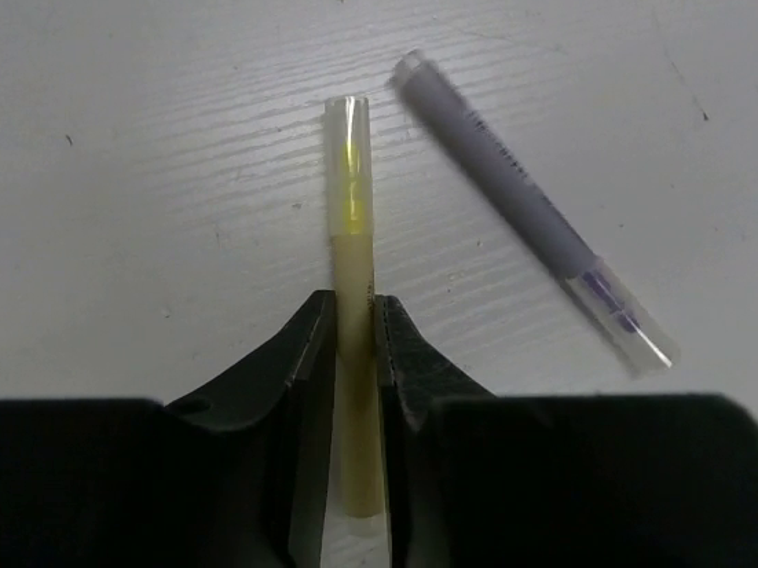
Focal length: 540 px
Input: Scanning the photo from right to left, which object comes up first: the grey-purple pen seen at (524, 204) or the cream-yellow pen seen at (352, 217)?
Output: the grey-purple pen
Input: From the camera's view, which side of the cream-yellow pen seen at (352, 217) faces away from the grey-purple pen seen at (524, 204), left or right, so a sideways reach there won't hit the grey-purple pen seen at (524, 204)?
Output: left
